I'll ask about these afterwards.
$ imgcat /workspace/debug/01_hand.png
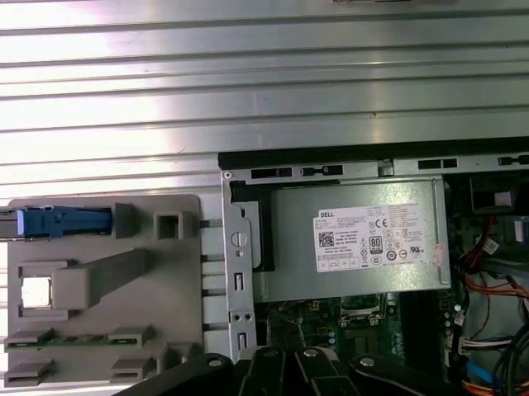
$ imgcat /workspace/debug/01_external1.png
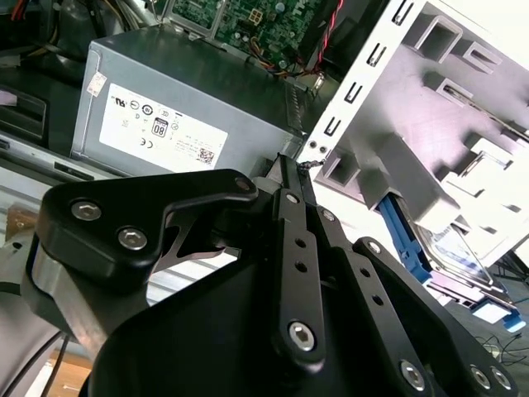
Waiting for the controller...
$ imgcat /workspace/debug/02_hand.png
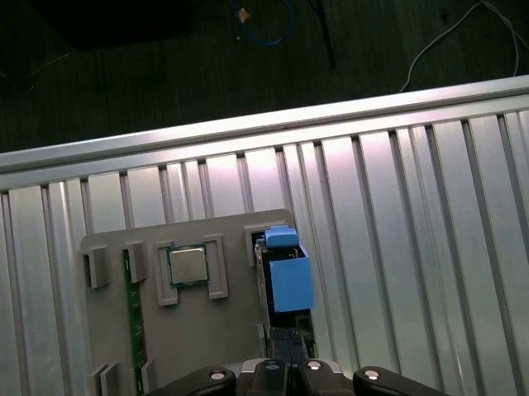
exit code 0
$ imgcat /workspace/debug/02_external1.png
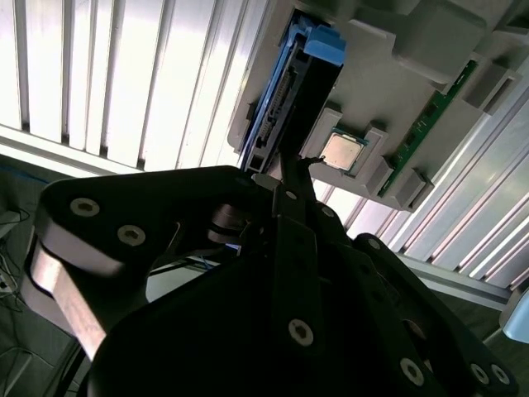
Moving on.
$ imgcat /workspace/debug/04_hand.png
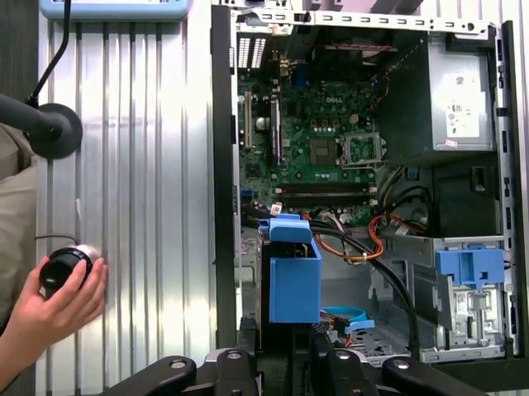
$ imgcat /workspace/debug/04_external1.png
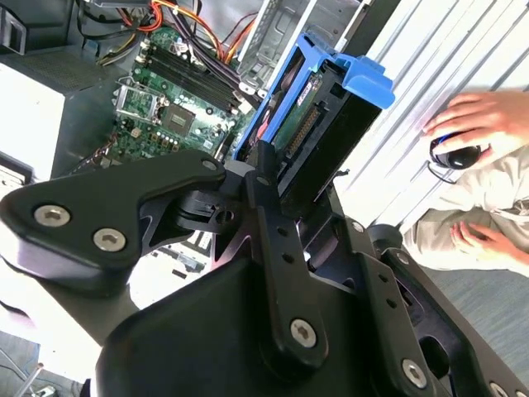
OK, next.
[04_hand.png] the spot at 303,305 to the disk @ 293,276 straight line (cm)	1.1
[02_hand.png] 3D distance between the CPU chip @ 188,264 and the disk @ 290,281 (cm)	15.7
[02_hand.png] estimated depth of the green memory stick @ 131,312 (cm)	28.6
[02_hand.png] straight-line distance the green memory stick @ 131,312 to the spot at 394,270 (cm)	25.2
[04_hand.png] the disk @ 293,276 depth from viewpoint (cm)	12.6
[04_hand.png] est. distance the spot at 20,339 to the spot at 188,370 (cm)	45.2
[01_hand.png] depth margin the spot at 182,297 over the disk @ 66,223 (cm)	10.9
